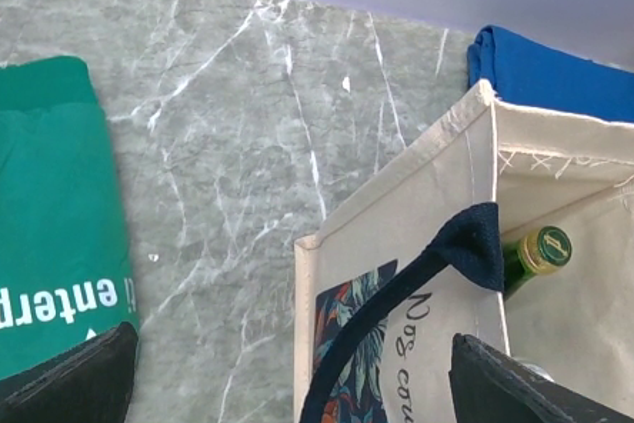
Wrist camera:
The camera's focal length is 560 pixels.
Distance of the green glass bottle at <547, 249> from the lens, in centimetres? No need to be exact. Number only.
33

